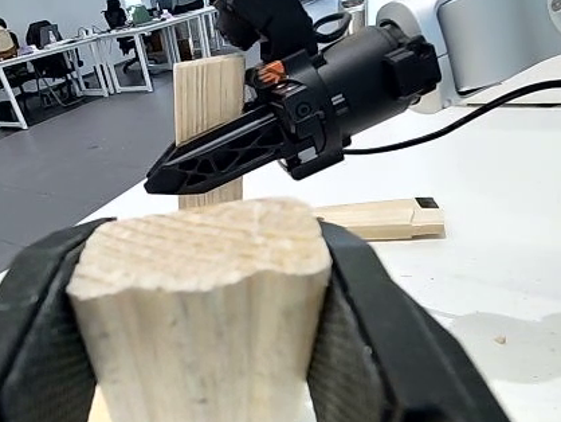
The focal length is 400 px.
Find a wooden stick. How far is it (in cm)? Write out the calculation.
Location: (197, 303)
Endpoints: (91, 362), (308, 362)
Apparent size = 308 − 91 = 217 px
True size ≈ 4.0 cm
Distance = focal length × true size / apparent size = 400 × 4.0 / 217 = 7.4 cm
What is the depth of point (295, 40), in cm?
20.6
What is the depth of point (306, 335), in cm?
7.3
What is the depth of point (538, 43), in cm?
19.3
